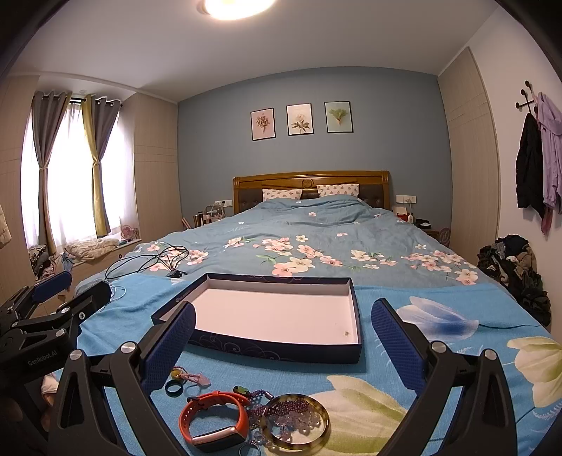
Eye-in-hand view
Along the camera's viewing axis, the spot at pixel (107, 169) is 1.86 metres out.
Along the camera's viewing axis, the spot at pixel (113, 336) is 0.25 metres out.
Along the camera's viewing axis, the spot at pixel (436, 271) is 0.61 metres out.
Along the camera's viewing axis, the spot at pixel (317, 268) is 0.67 metres out.
